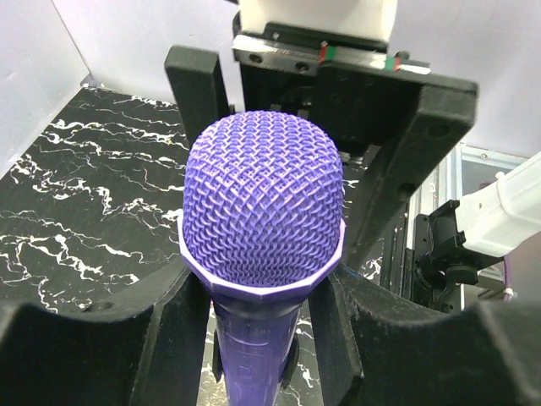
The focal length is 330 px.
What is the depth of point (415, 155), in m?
0.135
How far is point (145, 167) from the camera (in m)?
0.628
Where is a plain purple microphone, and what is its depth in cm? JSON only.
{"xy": [262, 227], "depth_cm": 7.4}
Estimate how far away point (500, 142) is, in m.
0.623
